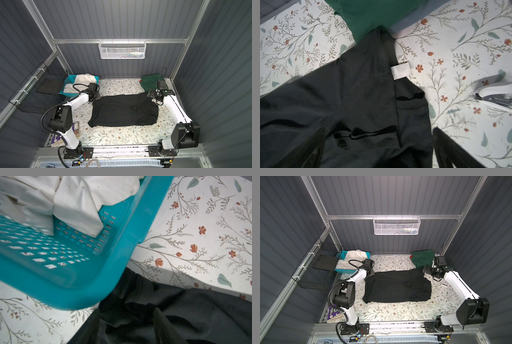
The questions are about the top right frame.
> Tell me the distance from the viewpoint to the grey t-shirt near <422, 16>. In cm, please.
23.1 cm.
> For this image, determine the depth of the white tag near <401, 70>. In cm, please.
25.8 cm.
